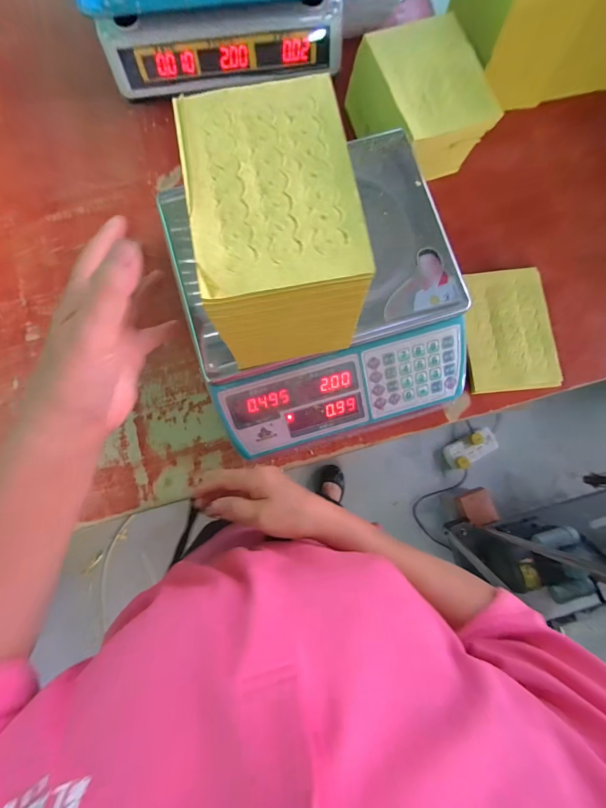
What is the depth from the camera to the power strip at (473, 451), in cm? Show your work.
Edge pixels: (446, 462), (495, 436)
Actual span across the view ~ 22.1 cm
Span in the image = sqrt((495 - 446)**2 + (462 - 436)**2) = 55 px
Focal length ~ 330 px
Depth = focal length * actual span / span in the image = 330 * 22.1 / 55 = 132.6 cm
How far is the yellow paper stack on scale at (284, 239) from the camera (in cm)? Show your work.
Edge pixels: (252, 85), (300, 357)
Actual span across the view ~ 24.0 cm
Span in the image = sqrt((300 - 252)**2 + (357 - 85)**2) = 276 px
Depth = focal length * actual span / span in the image = 330 * 24.0 / 276 = 28.7 cm
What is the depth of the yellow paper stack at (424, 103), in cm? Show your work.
Edge pixels: (385, 29), (453, 174)
Actual span across the view ~ 21.8 cm
Span in the image = sqrt((453 - 385)**2 + (174 - 29)**2) = 160 px
Depth = focal length * actual span / span in the image = 330 * 21.8 / 160 = 45.0 cm
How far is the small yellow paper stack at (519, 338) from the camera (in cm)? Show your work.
Edge pixels: (504, 270), (518, 391)
Actual span across the view ~ 16.4 cm
Span in the image = sqrt((518 - 504)**2 + (391 - 270)**2) = 122 px
Depth = focal length * actual span / span in the image = 330 * 16.4 / 122 = 44.4 cm
